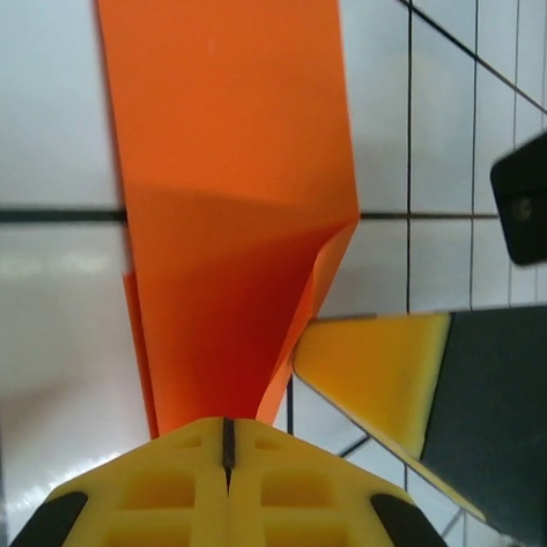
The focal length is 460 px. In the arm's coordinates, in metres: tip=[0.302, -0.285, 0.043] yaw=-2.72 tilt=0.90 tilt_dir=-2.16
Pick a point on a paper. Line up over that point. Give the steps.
Paper: pixel (224, 169)
Where the gripper would land: (134, 407)
Offset right in the image ≈ 0.031 m
Offset up in the image ≈ 0.064 m
Image right, in the arm's axes = (cos(yaw), sin(yaw)) = (cos(-2.72), sin(-2.72)) = (-0.912, -0.409)
Image up, in the arm's axes = (-sin(yaw), cos(yaw)) = (0.409, -0.912)
Move = offset right * image right + offset up * image up = 0.031 * (-0.912, -0.409) + 0.064 * (0.409, -0.912) = (-0.002, -0.071) m
Target = tip + move = (0.302, -0.285) + (-0.002, -0.071) = (0.300, -0.356) m
Distance to move = sqrt((-0.002)^2 + (-0.071)^2) = 0.071 m
Lined up before the move (within 0.02 m)? 0.071 >= 0.02, so no
